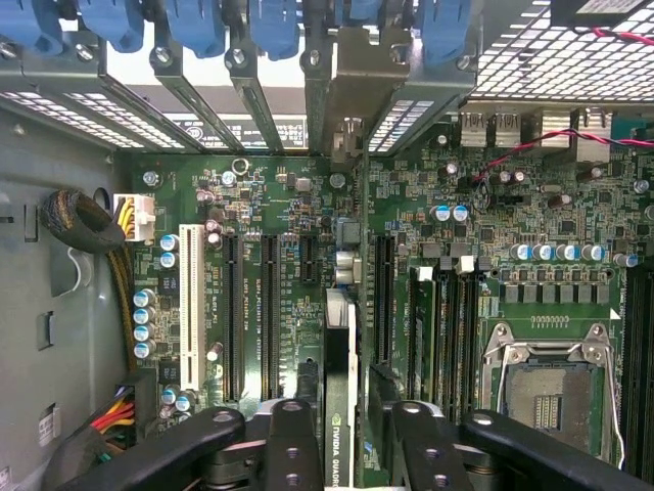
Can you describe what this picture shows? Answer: A gripper with black fingers is holding a slim NVIDIA-labelled card over a green circuit board inside a metal computer case.
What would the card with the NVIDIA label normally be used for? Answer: Processing graphics or speeding up computing
I need to know: is the green motherboard near (254, 206) over 50 cm from the camera? (yes/no) Answer: no
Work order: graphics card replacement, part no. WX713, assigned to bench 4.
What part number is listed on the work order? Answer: WX713
Report the point-to-point distance between the surface at (124, 58) and the green motherboard near (254, 206). Answer: ~11.5 cm
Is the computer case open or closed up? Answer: The case is open, with the circuit board inside exposed.
Given the surface at (382, 216) and the surface at (124, 58), return the one farther from the camera. Answer: the surface at (382, 216)
Compute the norm of the vector from the CPU socket near (553, 378) to the surface at (235, 82). Answer: ~22.4 cm
